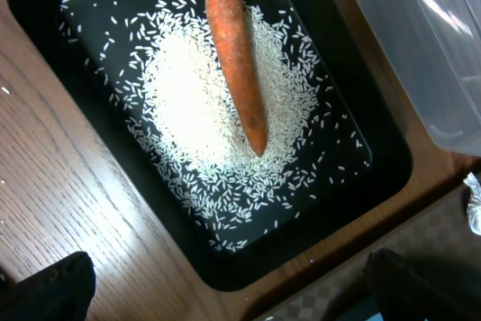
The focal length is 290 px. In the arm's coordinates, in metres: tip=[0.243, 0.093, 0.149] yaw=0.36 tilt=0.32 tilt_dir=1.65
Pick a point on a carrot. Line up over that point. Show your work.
Carrot: pixel (225, 14)
Going straight down, the gripper lands at: (211, 175)
Gap right in the image ≈ 0.009 m
Gap up in the image ≈ 0.121 m
Image right, in the arm's axes = (cos(yaw), sin(yaw)) = (cos(0.36), sin(0.36)) = (0.936, 0.352)
Image up, in the arm's axes = (-sin(yaw), cos(yaw)) = (-0.352, 0.936)
Move = gap right × image right + gap up × image up = 0.009 × (0.936, 0.352) + 0.121 × (-0.352, 0.936) = (-0.034, 0.116) m
Target = tip + move = (0.243, 0.093) + (-0.034, 0.116) = (0.209, 0.209) m
Distance to move = √((-0.034)² + 0.116²) = 0.121 m
Lined up before the move (within 0.02 m)? 0.121 ≥ 0.02, so no
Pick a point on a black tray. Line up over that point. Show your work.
Black tray: pixel (230, 270)
Going straight down, the gripper lands at: (211, 175)
Gap right in the image ≈ 0.016 m
Gap up in the image ≈ -0.081 m
Image right, in the arm's axes = (cos(yaw), sin(yaw)) = (cos(0.36), sin(0.36)) = (0.936, 0.352)
Image up, in the arm's axes = (-sin(yaw), cos(yaw)) = (-0.352, 0.936)
Move = gap right × image right + gap up × image up = 0.016 × (0.936, 0.352) + (-0.081) × (-0.352, 0.936) = (0.043, -0.070) m
Target = tip + move = (0.243, 0.093) + (0.043, -0.070) = (0.286, 0.023) m
Distance to move = √(0.043² + (-0.070)²) = 0.082 m
Lined up before the move (within 0.02 m)? 0.082 ≥ 0.02, so no
